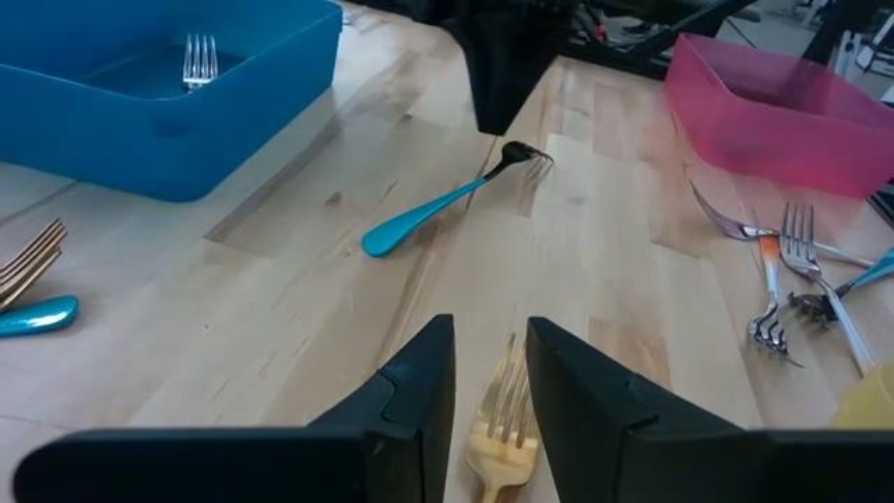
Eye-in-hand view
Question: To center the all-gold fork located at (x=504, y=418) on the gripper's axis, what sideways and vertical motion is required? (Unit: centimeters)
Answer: 1.3 centimeters right / 7.9 centimeters down

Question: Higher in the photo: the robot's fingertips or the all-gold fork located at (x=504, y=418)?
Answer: the robot's fingertips

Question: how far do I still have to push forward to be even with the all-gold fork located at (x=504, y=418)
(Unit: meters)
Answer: roughly 0.065 meters

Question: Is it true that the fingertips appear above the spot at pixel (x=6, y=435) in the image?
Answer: yes

